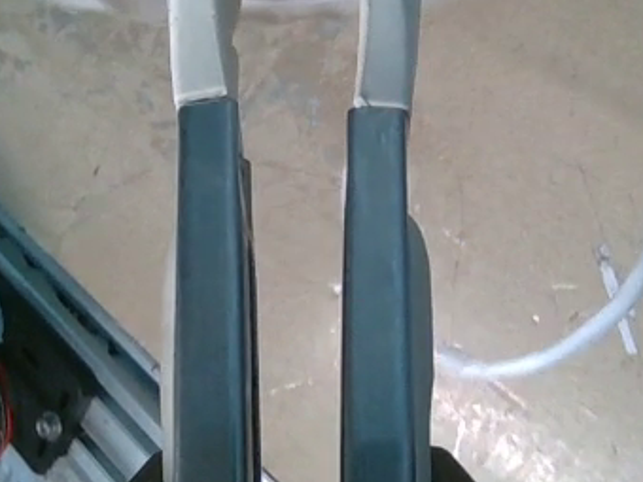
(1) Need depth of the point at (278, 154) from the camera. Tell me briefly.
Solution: The depth of the point at (278, 154) is 12.9 in.
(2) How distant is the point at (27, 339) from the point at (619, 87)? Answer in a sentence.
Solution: The point at (619, 87) and the point at (27, 339) sit about 12.9 in from each other.
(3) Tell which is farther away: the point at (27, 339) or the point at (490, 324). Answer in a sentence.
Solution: From the camera's viewpoint, the farther of the point at (27, 339) and the point at (490, 324) is the point at (27, 339).
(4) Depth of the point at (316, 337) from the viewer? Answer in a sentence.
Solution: The camera is separated from the point at (316, 337) by 12.6 in.
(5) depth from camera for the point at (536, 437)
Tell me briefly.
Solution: The point at (536, 437) is at a depth of 10.8 in.
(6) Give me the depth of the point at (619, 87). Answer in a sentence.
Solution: The point at (619, 87) has a depth from the camera of 10.1 in.
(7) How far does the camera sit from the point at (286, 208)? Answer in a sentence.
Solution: The distance between the lens and the point at (286, 208) is 12.8 in.
